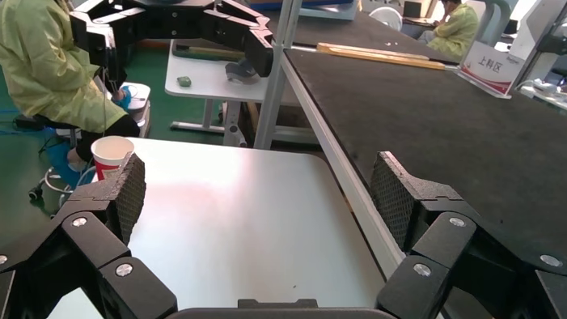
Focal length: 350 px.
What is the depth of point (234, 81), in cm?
151.3
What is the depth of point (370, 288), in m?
0.549
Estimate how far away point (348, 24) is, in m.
1.495
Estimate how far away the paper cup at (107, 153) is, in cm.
71.7
